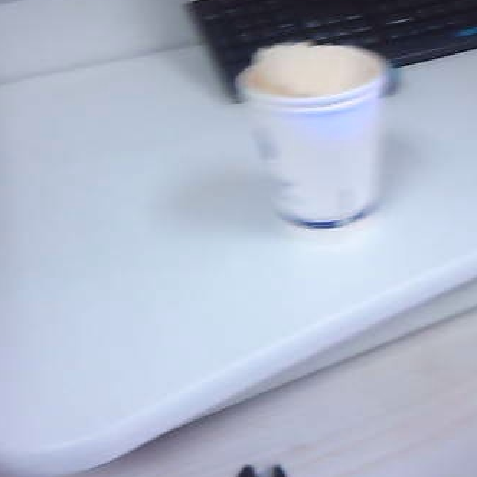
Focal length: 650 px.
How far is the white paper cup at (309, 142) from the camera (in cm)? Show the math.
Actual span ≈ 6.5 cm
Endpoints: (260, 151), (381, 131)
Span in pixels = √((381 - 260)² + (151 - 131)²) = 123 px
Distance = focal length · actual span / span in pixels = 650 · 6.5 / 123 = 34.3 cm
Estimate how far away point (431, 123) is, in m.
0.480
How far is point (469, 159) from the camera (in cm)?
43.2
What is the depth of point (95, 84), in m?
0.605
